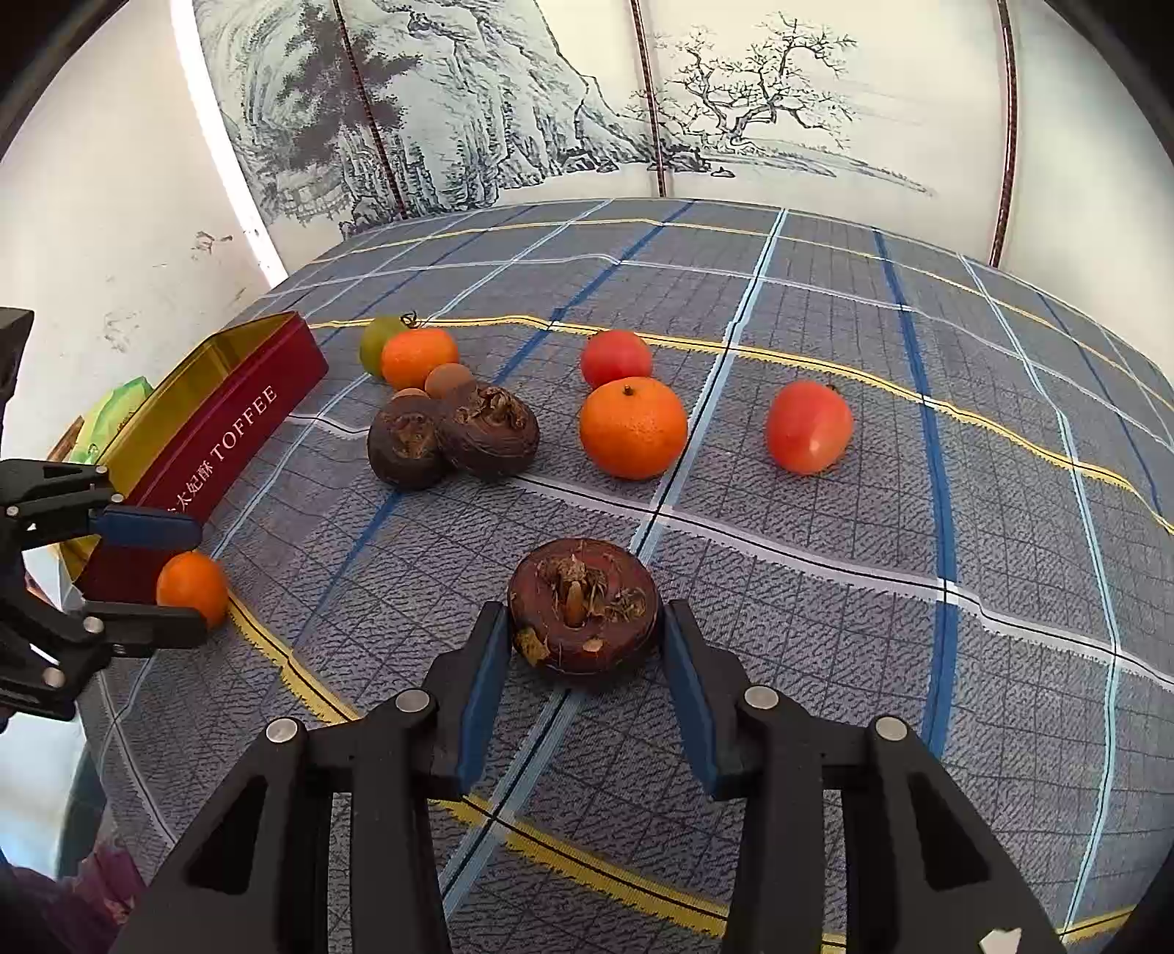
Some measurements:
Would you say the dark brown round fruit at (585, 604) is wider than 2 cm?
Answer: Yes
Would getting the green fruit at (389, 326) to the dark brown round fruit at (585, 604) involve moving it closer to the camera or farther from the camera?
Answer: Closer
In the image, to move the green fruit at (389, 326) to the dark brown round fruit at (585, 604), is the direction down or up?
Answer: Down
Taking the green fruit at (389, 326) as the fixed target, in which direction, right or left, must the dark brown round fruit at (585, 604) travel within the frame?
Answer: Left
